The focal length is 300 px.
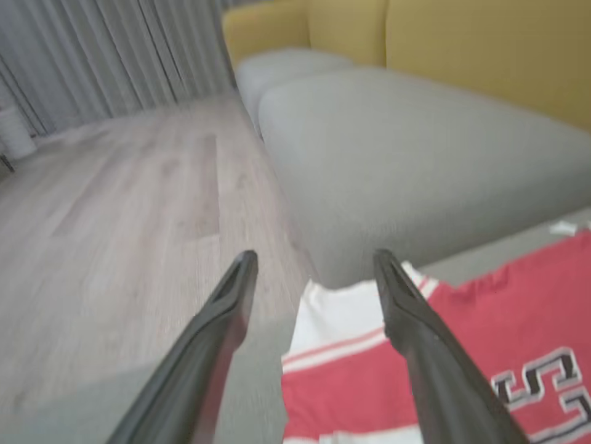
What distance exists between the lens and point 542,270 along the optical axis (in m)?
0.270

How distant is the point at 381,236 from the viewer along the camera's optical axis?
1.433 ft

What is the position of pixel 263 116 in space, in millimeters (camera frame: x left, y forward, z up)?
(119, 1167, 401)

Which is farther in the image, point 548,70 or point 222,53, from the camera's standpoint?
point 222,53

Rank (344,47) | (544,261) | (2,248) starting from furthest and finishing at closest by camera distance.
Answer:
(344,47) > (2,248) > (544,261)

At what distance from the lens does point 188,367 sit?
6.4cm

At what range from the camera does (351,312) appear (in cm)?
28.6

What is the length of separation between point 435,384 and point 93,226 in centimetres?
151.4

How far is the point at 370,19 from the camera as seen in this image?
1350 mm

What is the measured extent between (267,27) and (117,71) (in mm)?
1592

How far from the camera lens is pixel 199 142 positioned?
6.383 feet

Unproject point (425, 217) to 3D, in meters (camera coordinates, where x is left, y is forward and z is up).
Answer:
(-0.192, 0.435, 0.007)

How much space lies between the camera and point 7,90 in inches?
107.72

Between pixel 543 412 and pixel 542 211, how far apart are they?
39.6cm

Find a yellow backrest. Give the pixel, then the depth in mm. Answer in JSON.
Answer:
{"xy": [534, 62], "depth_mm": 662}

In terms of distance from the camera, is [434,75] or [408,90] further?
[434,75]

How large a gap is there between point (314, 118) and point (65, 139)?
9.096 feet

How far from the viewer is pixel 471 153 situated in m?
0.507
